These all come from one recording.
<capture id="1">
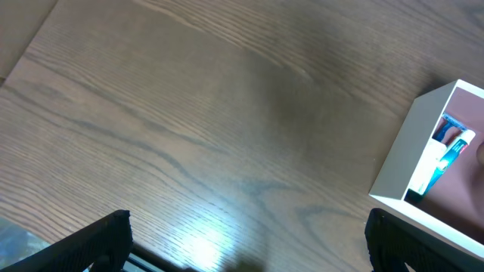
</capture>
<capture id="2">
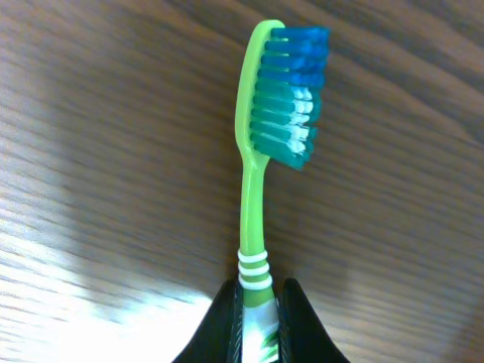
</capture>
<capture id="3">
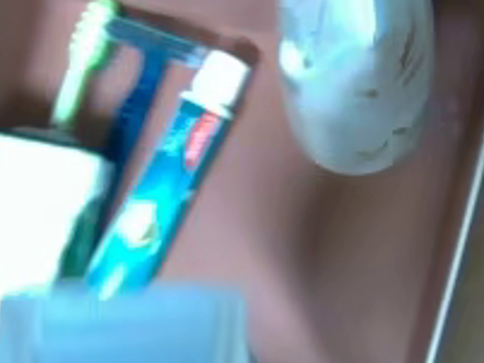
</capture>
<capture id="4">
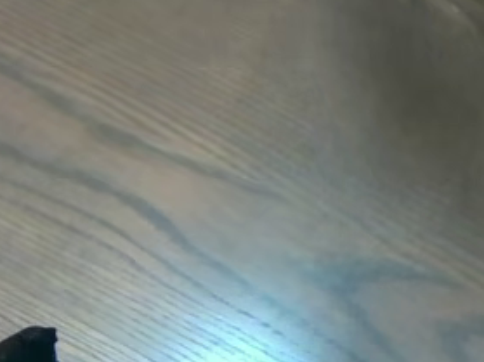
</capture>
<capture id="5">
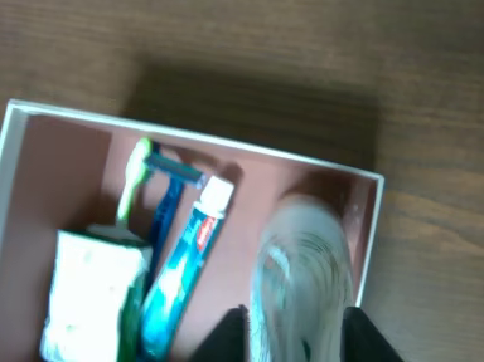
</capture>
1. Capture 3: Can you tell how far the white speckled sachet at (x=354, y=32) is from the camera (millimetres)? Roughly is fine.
approximately 171mm
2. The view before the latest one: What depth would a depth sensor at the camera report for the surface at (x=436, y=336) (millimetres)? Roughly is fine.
approximately 390mm
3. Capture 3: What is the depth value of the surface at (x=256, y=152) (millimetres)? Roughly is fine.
approximately 322mm
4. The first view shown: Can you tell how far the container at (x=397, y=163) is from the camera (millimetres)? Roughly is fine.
approximately 368mm
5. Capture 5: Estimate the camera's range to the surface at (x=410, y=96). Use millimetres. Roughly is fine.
approximately 256mm
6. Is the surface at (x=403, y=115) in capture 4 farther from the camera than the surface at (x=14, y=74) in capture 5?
yes
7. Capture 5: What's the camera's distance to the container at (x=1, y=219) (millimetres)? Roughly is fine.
approximately 223mm
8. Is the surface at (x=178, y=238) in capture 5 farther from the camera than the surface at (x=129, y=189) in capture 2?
yes
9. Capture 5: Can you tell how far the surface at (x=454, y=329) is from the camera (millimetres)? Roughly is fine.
approximately 242mm
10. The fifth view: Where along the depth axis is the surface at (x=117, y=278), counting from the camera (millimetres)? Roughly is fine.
approximately 257mm
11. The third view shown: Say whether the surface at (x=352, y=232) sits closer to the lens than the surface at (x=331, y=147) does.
no
